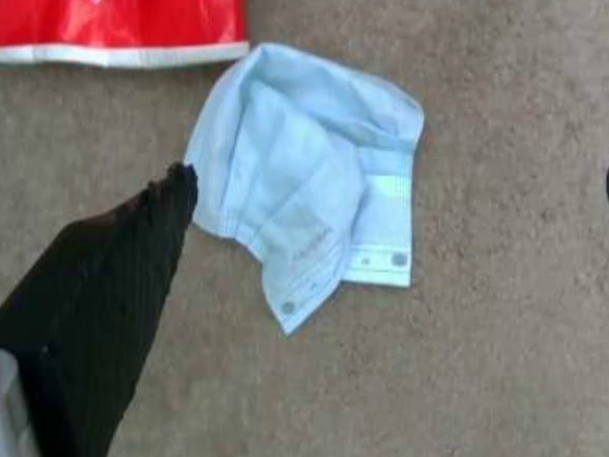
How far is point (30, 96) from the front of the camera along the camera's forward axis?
31.5 centimetres

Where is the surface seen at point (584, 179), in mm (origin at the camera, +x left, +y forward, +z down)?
(-152, 260, -20)

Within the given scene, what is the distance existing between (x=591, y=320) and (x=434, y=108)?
11.9 centimetres

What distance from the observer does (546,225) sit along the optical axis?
0.260 m

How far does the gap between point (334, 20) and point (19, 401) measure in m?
0.252

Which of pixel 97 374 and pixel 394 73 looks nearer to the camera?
pixel 97 374

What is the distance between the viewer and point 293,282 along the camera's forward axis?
26.6 centimetres

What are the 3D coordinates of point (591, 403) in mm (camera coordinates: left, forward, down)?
(-145, 246, 67)

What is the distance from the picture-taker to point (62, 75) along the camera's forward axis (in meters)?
0.313

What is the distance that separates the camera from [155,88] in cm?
30.5

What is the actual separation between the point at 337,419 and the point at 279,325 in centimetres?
4.7

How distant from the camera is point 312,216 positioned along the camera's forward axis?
259 millimetres

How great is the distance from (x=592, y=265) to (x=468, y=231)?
66 mm

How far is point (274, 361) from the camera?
273mm

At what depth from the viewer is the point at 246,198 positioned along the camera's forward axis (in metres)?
0.271

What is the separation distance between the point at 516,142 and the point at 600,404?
0.110 meters

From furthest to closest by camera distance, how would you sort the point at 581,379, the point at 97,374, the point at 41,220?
the point at 41,220, the point at 581,379, the point at 97,374

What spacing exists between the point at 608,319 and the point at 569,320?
2.0 cm

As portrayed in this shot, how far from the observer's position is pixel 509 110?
27.2 centimetres

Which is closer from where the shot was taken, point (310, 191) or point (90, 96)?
point (310, 191)

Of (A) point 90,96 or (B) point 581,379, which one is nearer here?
(B) point 581,379

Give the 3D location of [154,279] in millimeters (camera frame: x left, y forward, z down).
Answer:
(30, 107, 8)

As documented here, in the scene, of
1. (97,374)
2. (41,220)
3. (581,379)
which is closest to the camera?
(97,374)
